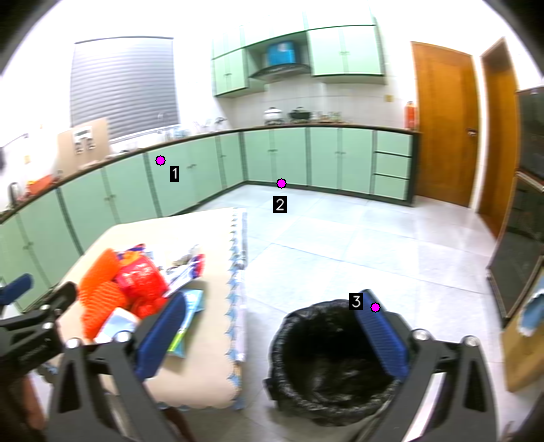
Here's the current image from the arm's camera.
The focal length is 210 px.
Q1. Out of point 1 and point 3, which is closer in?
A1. Looks like point 3.

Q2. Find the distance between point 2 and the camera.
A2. 258.6 centimeters or so.

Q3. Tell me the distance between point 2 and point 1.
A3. Just about 147.3 centimeters.

